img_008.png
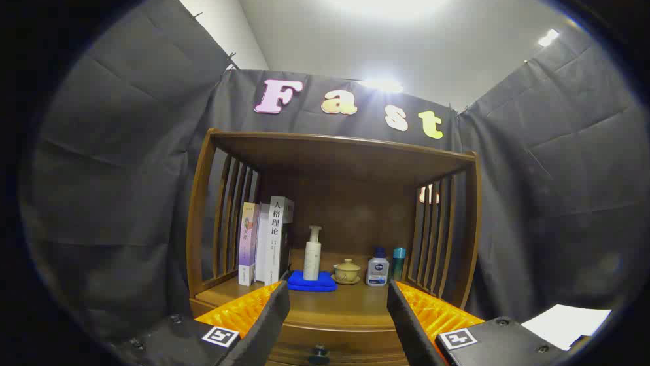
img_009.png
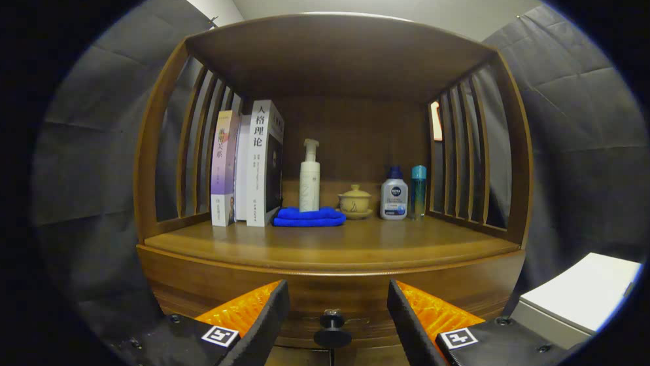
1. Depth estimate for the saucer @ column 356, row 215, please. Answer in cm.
About 43.6 cm from the camera.
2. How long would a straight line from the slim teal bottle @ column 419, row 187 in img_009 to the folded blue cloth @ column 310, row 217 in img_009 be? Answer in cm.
Best guess: 25.1 cm.
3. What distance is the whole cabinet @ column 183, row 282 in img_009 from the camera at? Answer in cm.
It's roughly 18.6 cm from the lens.
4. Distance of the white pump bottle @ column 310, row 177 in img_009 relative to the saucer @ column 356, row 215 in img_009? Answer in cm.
Roughly 13.0 cm in a straight line.
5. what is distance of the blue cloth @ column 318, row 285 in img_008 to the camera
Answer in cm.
The blue cloth @ column 318, row 285 in img_008 sits about 47.0 cm away.
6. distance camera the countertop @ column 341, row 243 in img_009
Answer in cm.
27.2 cm or so.
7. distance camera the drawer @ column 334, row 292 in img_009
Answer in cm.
About 17.9 cm from the camera.
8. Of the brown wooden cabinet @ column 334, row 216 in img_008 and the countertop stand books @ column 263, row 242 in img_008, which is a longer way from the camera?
The brown wooden cabinet, by depth.
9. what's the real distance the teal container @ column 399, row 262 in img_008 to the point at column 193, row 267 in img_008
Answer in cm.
Around 50.8 cm.
